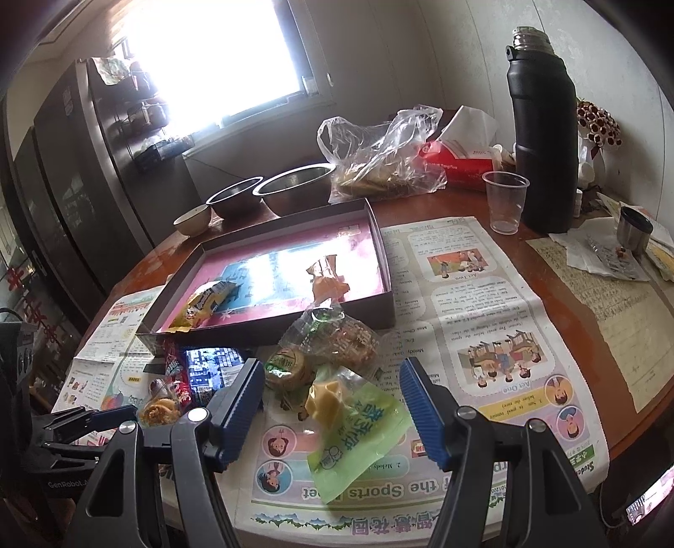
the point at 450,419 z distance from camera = 7 cm
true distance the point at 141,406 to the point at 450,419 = 31 cm
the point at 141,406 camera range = 21 cm
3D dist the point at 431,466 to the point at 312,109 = 150 cm
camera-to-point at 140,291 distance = 45 cm
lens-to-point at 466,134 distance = 37 cm
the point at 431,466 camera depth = 13 cm
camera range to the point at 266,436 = 17 cm
